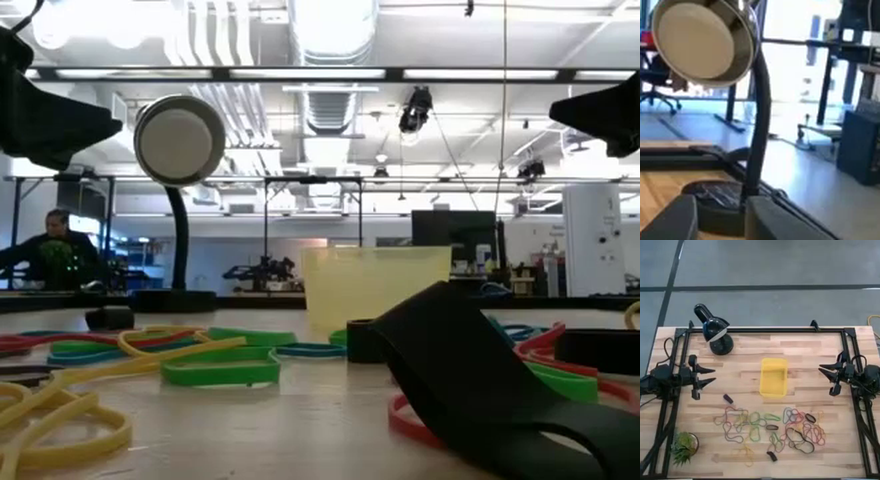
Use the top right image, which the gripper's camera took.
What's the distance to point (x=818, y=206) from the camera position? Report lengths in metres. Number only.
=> 3.119
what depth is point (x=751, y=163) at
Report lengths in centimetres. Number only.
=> 64.0
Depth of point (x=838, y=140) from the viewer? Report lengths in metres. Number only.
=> 4.190
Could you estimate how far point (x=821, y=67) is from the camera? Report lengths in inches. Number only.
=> 182.5
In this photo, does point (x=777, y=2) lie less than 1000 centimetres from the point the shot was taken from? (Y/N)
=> Y.
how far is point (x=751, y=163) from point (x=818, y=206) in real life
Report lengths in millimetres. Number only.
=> 2555
